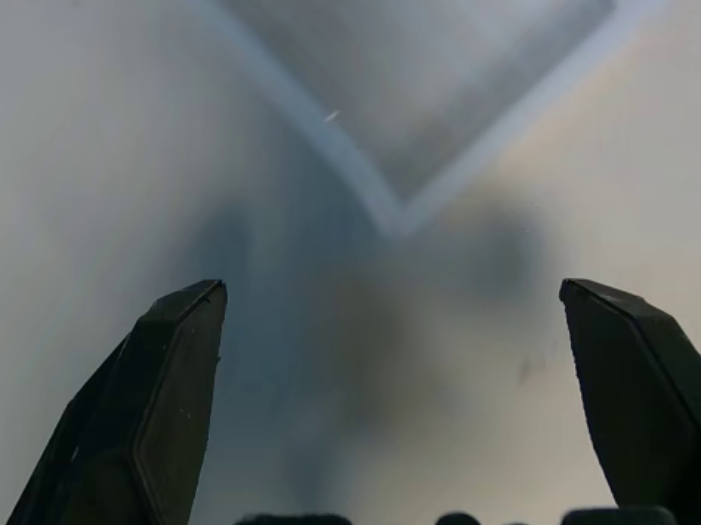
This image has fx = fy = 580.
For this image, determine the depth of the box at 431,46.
Its depth is about 0.172 m.

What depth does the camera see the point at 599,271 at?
Roughly 0.161 m.

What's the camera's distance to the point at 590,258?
The camera is 0.162 m from the point at 590,258.

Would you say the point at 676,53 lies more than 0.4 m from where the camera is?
no

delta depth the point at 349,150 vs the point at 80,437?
It's 0.089 m deeper.

